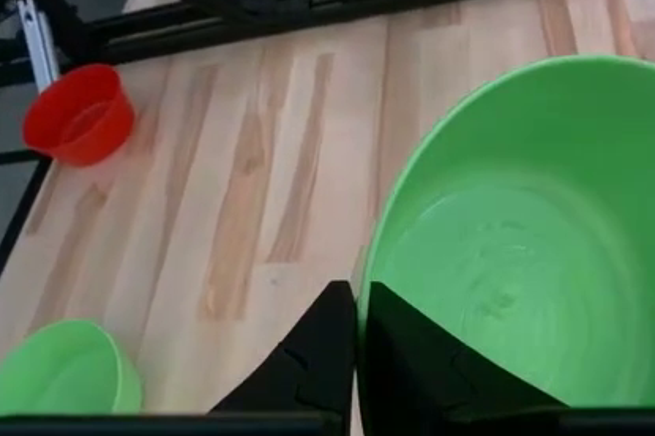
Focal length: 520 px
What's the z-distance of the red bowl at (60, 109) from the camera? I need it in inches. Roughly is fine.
22 in

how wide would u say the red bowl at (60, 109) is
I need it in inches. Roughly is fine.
5 in

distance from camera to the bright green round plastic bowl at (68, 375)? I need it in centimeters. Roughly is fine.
41 cm

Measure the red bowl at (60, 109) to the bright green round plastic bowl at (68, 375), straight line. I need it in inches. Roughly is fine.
12 in

